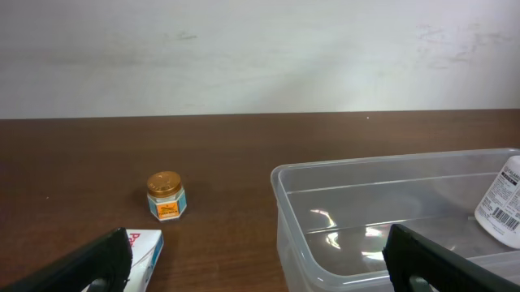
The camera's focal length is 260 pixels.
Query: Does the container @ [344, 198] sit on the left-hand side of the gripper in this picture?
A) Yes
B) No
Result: B
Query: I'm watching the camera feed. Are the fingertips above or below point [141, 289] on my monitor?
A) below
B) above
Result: B
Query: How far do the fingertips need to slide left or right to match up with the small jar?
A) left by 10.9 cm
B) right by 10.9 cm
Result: A
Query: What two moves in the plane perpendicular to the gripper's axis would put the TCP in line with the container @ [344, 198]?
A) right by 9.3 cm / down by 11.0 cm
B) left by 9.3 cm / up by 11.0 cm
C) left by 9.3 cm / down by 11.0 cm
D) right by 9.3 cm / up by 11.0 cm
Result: A
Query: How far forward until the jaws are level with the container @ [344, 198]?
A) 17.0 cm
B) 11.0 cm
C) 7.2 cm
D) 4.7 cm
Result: A
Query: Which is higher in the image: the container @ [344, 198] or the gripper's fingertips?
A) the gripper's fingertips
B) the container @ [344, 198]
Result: B
